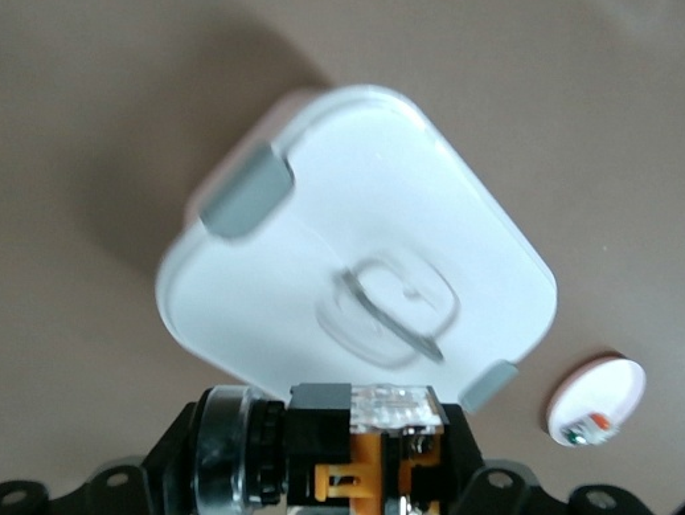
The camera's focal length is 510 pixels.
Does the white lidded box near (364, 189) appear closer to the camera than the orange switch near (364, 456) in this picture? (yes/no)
No.

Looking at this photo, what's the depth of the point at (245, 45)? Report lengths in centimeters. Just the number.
43.2

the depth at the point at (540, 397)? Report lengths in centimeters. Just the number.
81.3

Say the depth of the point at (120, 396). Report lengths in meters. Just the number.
0.567

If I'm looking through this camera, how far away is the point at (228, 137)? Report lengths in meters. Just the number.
0.465

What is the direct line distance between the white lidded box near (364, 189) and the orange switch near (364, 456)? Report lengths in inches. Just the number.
9.8

